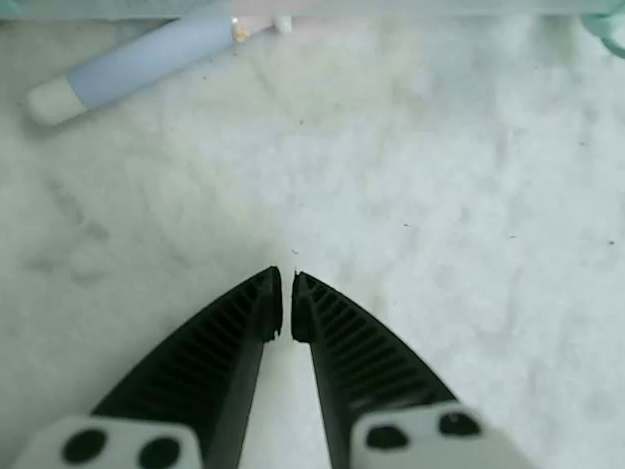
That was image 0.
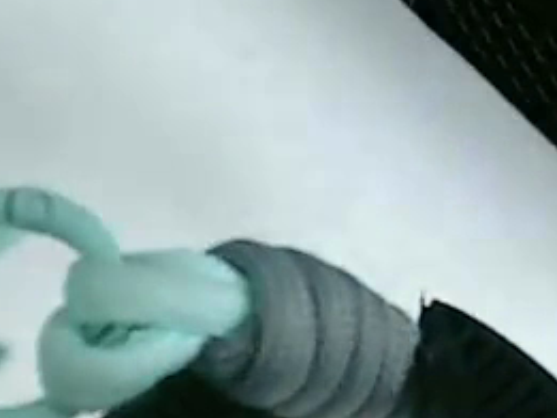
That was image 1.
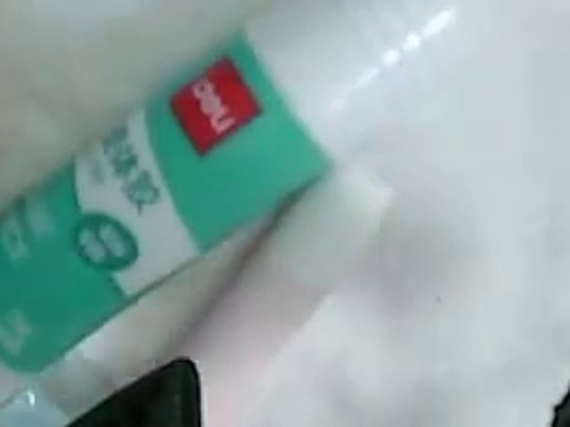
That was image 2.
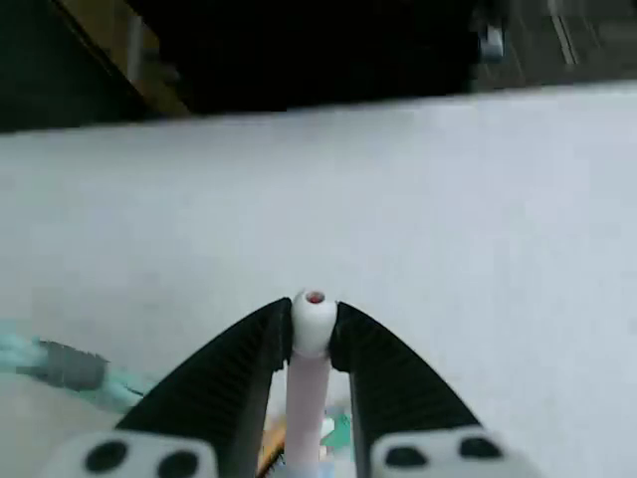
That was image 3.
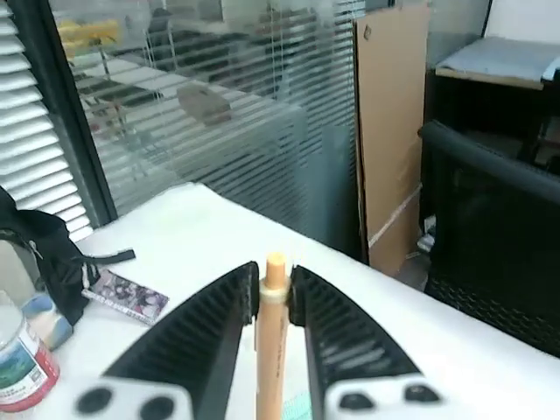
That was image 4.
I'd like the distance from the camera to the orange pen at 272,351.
5.9 inches.
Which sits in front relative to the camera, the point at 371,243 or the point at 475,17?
The point at 371,243.
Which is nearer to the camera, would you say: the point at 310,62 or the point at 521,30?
The point at 310,62.
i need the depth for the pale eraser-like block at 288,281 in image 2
6.2 inches.
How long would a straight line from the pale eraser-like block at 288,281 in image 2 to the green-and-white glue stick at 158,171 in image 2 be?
1.1 inches.
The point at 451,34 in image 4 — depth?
65.1 inches.
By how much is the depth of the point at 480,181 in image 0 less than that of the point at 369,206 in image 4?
44.1 inches.
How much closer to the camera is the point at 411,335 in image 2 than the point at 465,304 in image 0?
1.0 inches.
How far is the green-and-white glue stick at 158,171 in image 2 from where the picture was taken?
5.7 inches.
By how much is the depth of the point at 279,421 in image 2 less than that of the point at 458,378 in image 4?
11.5 inches.
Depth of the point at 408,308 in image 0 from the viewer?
7.2 inches.
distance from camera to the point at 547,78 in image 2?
5.8 inches.
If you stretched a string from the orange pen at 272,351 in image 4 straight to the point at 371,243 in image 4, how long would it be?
50.9 inches.
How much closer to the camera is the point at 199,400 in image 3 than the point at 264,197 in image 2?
2.3 inches.
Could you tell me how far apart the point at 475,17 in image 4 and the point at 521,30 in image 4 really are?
10.4 inches.
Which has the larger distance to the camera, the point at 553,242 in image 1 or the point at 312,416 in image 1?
The point at 553,242 in image 1.
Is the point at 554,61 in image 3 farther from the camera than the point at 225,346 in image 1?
Yes.
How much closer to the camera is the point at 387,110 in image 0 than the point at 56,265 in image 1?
6.4 inches.
